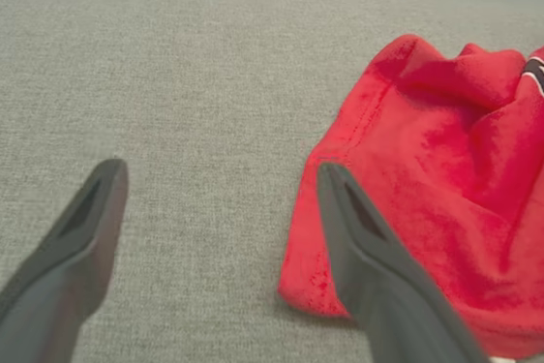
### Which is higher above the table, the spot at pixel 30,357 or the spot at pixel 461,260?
The spot at pixel 30,357.

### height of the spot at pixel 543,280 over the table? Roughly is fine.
Approx. 2 centimetres.

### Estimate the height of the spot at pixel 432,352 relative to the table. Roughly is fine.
Approx. 10 centimetres.

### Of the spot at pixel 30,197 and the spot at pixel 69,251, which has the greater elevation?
The spot at pixel 69,251.

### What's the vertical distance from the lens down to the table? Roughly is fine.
Approx. 16 centimetres.

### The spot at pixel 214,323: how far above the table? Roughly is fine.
Approx. 0 centimetres.

